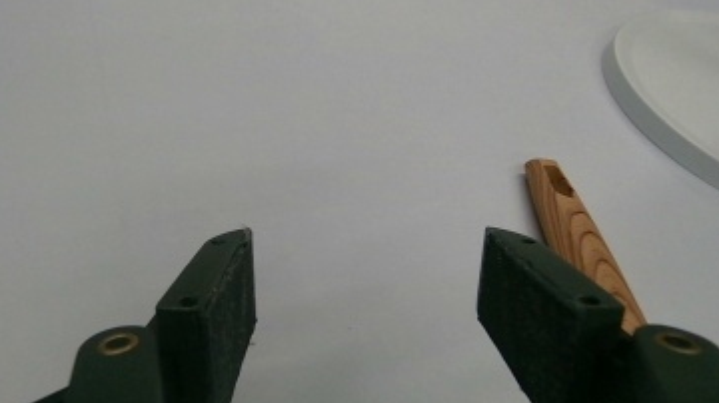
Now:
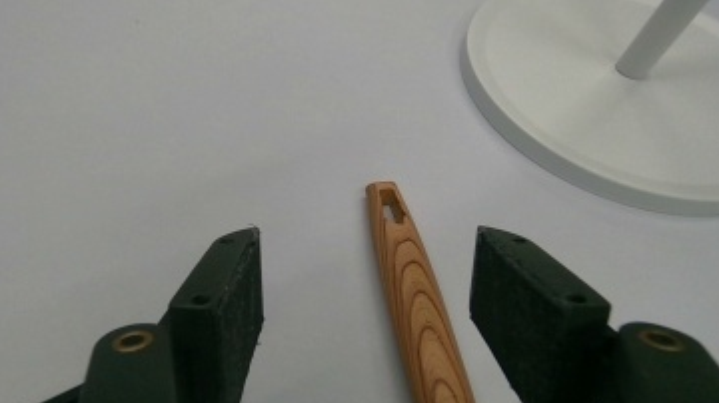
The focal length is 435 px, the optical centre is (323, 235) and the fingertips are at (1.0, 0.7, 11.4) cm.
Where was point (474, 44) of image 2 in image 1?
[621, 51]
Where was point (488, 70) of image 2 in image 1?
[636, 75]
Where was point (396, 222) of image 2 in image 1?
[565, 195]
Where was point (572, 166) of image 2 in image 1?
out of view
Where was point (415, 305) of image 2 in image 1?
[599, 272]
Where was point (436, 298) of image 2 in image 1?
[617, 269]
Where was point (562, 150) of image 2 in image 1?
[716, 154]
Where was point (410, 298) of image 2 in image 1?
[592, 264]
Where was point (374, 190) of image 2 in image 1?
[537, 165]
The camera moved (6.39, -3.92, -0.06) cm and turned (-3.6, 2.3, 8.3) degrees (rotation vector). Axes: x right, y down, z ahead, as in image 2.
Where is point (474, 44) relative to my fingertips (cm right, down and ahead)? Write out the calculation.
In image 1: (621, 51)
Lens distortion: small
Without the rotation = (621, 51) rotated by (3.6, -2.3, -8.3) degrees = (574, -18)
Parallax in x = 574 − 474 = 100 px
Pixels from centre = 574 − 323 = 251 px
Depth = (focal length × move right − pixels from centre × move ahead) ÷ parallax = (435 × 6.39 − 251 × (-0.06)) ÷ 100 = (2779.65 − (-15.06)) ÷ 100 = 2794.71 ÷ 100 = 27.9 cm
Right of the camera = (x − centre x) × depth ÷ focal length = (474 − 323) × 27.9 ÷ 435 = 9.7 cm
Down from the camera = (y − centre y) × depth ÷ focal length = (44 − 235) × 27.9 ÷ 435 = -12.3 cm
Offset = (right, down, depth) − fingertips = (9.7, -12.3, 27.9) − (1.0, 0.7, 11.4) = (8.7, -13.0, 16.5) cm
Would closing now pinch that exact spot? no
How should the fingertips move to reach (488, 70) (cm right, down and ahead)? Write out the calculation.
In image 1: (636, 75)
Lens distortion: small
Without the rotation = (636, 75) rotated by (3.6, -2.3, -8.3) degrees = (591, 5)
Parallax in x = 591 − 488 = 103 px
Pixels from centre = 591 − 323 = 268 px
Depth = (focal length × move right − pixels from centre × move ahead) ÷ parallax = (435 × 6.39 − 268 × (-0.06)) ÷ 103 = (2779.65 − (-16.08)) ÷ 103 = 2795.73 ÷ 103 = 27.1 cm
Right of the camera = (x − centre x) × depth ÷ focal length = (488 − 323) × 27.1 ÷ 435 = 10.3 cm
Down from the camera = (y − centre y) × depth ÷ focal length = (70 − 235) × 27.1 ÷ 435 = -10.3 cm
Offset = (right, down, depth) − fingertips = (10.3, -10.3, 27.1) − (1.0, 0.7, 11.4) = (9.3, -11.0, 15.7) cm
Would closing now pinch that exact spot? no
